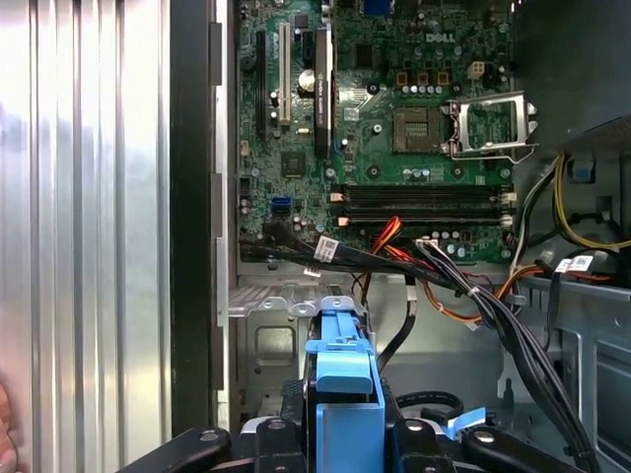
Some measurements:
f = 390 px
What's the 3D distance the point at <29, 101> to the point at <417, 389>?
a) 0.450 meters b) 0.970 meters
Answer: a
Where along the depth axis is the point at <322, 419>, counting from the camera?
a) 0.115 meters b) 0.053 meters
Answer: a
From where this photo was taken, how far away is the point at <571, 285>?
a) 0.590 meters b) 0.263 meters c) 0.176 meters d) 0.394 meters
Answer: b
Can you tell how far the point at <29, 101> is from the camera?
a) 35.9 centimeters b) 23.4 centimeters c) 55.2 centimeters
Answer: a
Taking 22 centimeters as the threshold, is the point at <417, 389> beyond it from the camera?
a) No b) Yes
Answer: b
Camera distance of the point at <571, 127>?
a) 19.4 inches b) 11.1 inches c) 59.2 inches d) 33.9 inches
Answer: b
